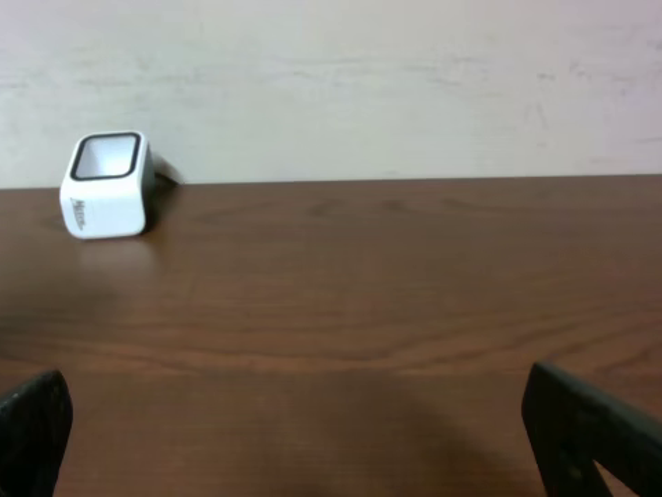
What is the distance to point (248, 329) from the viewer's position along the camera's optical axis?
0.347 meters

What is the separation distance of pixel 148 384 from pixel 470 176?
0.463m

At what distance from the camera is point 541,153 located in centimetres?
58.2

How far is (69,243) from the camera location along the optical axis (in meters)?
0.457

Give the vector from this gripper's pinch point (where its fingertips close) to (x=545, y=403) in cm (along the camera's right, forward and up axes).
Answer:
(5.1, -0.2, 0.4)

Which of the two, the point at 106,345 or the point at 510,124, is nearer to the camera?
the point at 106,345

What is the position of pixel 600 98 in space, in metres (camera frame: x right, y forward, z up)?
(0.315, 0.552, 0.176)

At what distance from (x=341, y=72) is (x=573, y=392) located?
1.623 feet

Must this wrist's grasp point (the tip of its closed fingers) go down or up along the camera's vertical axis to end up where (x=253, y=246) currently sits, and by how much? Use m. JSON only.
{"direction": "up", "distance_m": 0.037}

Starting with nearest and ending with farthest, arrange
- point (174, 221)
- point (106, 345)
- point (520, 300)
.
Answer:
point (106, 345), point (520, 300), point (174, 221)

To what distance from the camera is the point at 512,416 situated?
283mm

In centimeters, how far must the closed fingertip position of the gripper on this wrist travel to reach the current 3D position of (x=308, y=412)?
20.0

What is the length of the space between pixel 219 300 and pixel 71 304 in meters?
0.132

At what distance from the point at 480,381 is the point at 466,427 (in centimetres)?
4.0

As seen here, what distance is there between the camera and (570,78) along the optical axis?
21.20 inches

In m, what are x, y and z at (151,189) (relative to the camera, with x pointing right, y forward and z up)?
(-0.210, 0.505, 0.069)

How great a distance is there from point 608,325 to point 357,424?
8.35 inches

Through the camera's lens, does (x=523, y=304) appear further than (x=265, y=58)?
No

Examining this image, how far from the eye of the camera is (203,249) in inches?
17.63

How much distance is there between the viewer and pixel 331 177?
23.11 inches

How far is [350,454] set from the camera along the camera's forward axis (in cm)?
25.8

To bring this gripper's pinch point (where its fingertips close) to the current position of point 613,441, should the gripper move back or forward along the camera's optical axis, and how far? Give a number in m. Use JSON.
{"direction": "back", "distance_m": 0.019}

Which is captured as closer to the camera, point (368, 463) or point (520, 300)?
point (368, 463)

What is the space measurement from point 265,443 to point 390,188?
0.377 metres

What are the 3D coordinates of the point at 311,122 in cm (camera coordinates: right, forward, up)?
(-2.6, 55.0, 15.5)

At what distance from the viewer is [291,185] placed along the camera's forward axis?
57.5cm

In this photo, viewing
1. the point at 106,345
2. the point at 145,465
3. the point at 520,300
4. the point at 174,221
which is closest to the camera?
the point at 145,465
